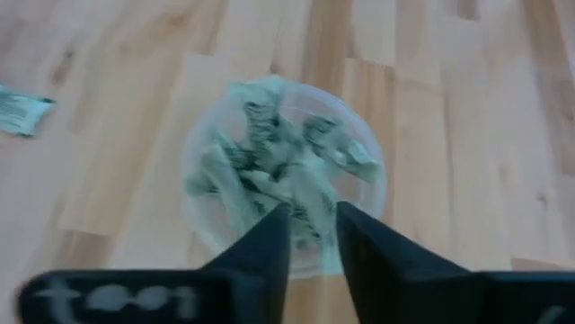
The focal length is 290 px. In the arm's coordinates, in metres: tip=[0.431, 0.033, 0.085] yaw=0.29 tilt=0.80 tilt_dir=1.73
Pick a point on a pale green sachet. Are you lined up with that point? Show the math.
Pale green sachet: at (24, 108)
Spot straight below the gripper: (301, 235)
Error right in the picture ≈ -0.181 m
Error up in the picture ≈ 0.087 m
Picture right, in the arm's axes = (cos(yaw), sin(yaw)) = (cos(0.29), sin(0.29)) = (0.958, 0.286)
Picture up, in the arm's axes = (-sin(yaw), cos(yaw)) = (-0.286, 0.958)
Move = error right × picture right + error up × picture up = -0.181 × (0.958, 0.286) + 0.087 × (-0.286, 0.958) = (-0.198, 0.032) m
Goal = tip + move = (0.431, 0.033) + (-0.198, 0.032) = (0.233, 0.065) m
Length of the move = √((-0.198)² + 0.032²) = 0.201 m
Lined up (within 0.02 m)? 0.201 ≥ 0.02, so no
